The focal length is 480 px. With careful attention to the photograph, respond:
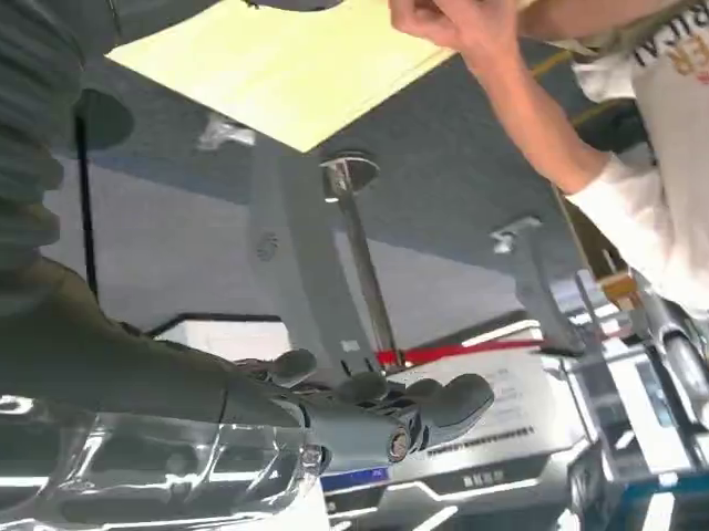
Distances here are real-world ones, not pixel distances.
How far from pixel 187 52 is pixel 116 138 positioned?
1.32 metres

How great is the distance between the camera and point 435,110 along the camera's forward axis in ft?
6.41

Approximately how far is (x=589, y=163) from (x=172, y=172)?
1541 mm

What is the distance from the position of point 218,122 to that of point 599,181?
50.67 inches

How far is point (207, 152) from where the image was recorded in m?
1.71

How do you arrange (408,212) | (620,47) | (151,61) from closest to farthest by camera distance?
(151,61), (620,47), (408,212)

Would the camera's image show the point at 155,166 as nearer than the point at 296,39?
No

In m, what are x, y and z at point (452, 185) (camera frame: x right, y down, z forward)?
(0.534, -0.435, 2.577)

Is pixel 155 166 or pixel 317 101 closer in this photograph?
pixel 317 101

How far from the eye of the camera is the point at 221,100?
0.47 meters

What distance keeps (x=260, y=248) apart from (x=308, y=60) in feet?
3.47

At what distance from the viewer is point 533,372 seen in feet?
18.00

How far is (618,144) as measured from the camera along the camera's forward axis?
2.46 metres

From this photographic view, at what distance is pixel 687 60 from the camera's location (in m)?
0.61

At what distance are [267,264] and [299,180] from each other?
279 millimetres

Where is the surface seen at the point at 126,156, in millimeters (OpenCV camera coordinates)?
(-759, -365, 1638)

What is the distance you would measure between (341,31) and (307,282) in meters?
0.93

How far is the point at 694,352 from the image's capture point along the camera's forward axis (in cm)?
156.1

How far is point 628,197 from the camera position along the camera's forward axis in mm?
583

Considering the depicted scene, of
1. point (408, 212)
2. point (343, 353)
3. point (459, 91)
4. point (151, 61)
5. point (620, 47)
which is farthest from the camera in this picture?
point (408, 212)

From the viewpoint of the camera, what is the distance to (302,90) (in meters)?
0.48

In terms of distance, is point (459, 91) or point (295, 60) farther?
point (459, 91)

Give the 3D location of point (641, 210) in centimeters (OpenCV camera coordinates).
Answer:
(37.1, -7.1, 59.5)
